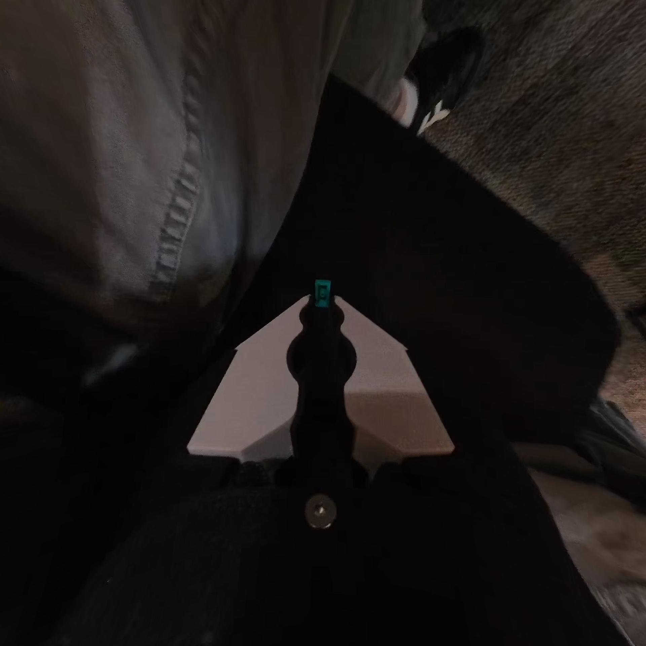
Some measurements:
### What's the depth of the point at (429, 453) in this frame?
Its depth is about 2.5 inches.

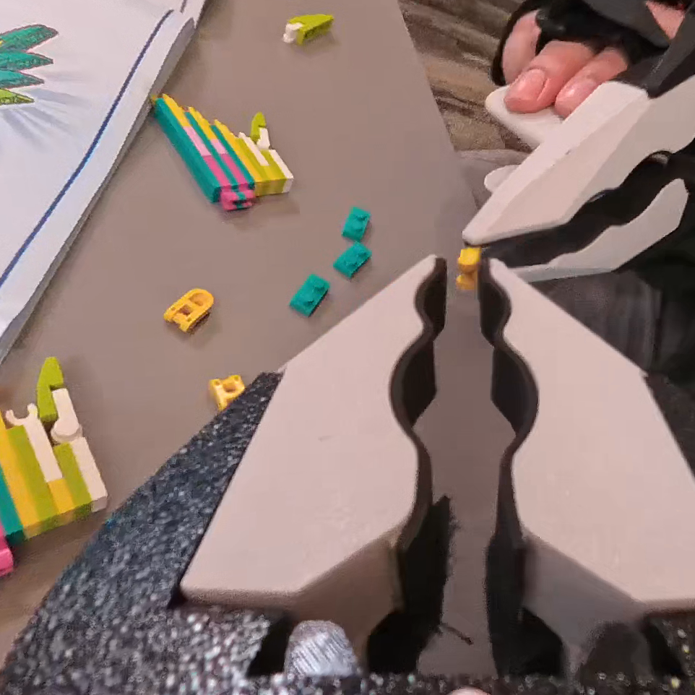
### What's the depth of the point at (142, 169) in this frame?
Its depth is about 8.8 inches.

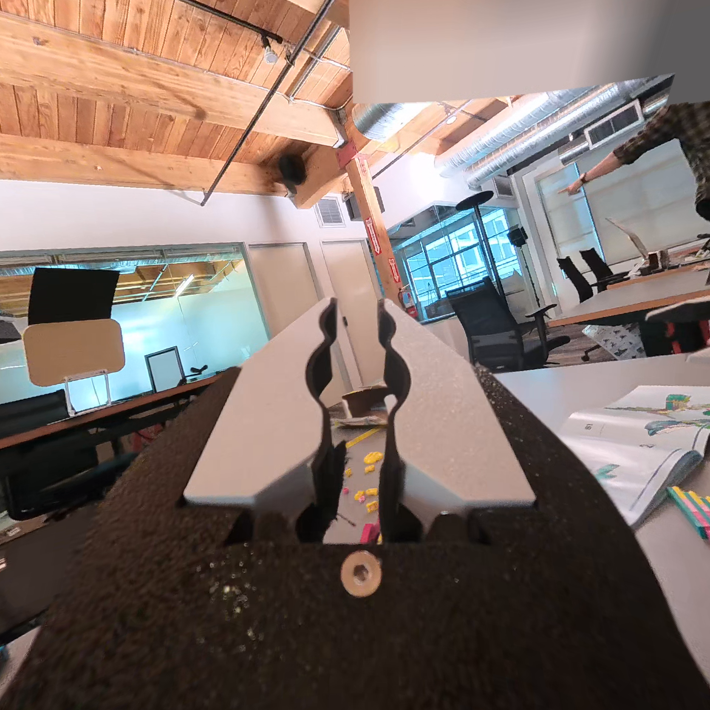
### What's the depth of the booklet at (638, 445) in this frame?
Its depth is about 12.6 inches.

